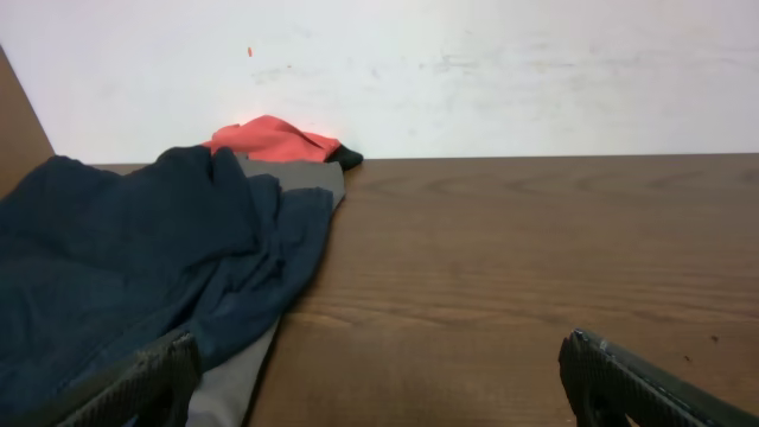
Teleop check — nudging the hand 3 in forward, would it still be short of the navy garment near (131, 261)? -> Yes.
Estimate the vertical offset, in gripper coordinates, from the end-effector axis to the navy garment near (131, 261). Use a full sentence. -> The up/down move of the end effector in its own frame that lines it up with the navy garment near (131, 261) is 4.1 in down.
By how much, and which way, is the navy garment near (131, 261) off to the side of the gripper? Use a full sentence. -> The horizontal offset in the image from the tool tip to the navy garment near (131, 261) is 8.2 in left.
